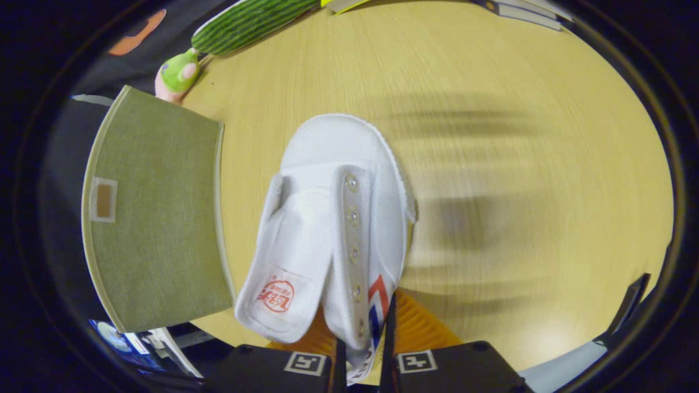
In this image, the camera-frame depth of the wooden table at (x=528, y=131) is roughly 0.125 m.
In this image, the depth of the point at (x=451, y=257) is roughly 0.138 m.
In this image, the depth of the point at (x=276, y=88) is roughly 0.228 m.
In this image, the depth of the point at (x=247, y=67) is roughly 0.272 m.
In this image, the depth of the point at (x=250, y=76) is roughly 0.260 m.
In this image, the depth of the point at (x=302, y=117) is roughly 0.204 m.
